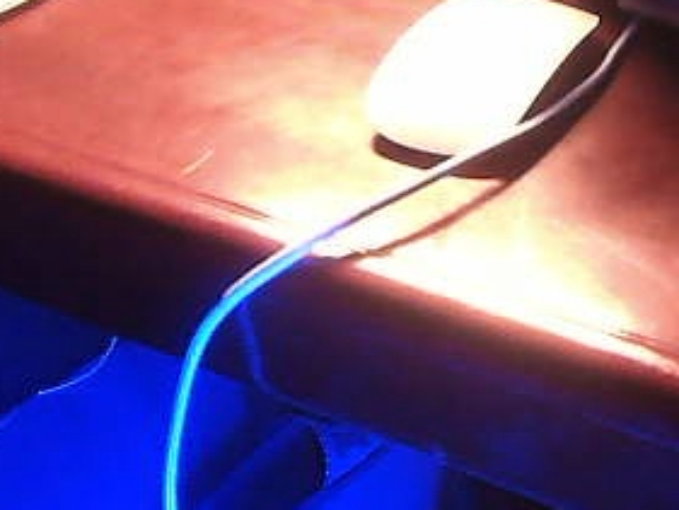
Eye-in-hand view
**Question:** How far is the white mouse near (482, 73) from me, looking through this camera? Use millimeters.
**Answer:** 373 millimeters

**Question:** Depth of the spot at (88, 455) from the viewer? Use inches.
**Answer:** 50.7 inches

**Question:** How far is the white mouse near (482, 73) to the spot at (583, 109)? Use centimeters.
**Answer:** 3.8 centimeters

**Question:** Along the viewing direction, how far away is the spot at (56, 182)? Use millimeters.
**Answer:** 372 millimeters

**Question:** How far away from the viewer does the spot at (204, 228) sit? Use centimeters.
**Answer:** 34.5 centimeters

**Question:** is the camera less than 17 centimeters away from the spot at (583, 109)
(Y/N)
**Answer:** N

